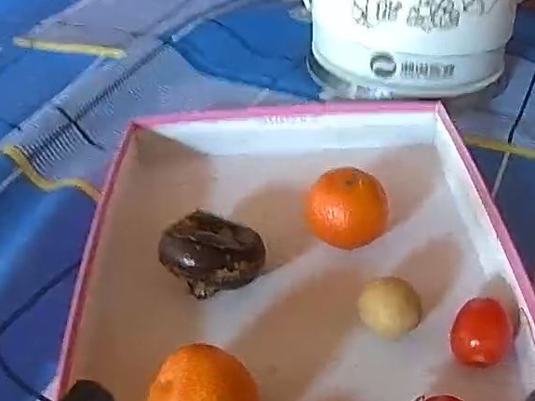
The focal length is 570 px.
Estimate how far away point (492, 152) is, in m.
0.347
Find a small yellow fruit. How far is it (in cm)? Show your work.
Location: (386, 303)
Edge pixels: (367, 284), (411, 328)
Size in pixels = sqrt((411 - 367)^2 + (328 - 284)^2) = 62 px
Real size ≈ 2.6 cm
Depth = focal length * real size / size in pixels = 570 * 2.6 / 62 = 23.9 cm
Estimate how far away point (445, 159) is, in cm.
32.7
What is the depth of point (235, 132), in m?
0.334
